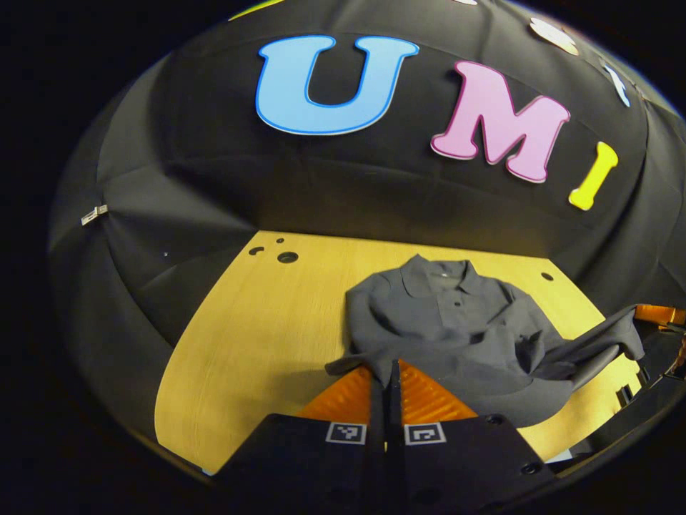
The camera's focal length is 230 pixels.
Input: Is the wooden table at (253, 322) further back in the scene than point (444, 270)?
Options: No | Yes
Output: No
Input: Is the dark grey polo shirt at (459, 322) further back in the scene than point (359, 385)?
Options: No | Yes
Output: Yes
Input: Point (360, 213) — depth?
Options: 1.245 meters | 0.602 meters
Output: 0.602 meters
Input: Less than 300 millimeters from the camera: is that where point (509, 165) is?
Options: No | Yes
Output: No
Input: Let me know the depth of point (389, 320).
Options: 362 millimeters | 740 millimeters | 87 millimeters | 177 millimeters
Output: 362 millimeters
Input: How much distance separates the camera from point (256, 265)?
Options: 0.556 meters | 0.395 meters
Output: 0.556 meters
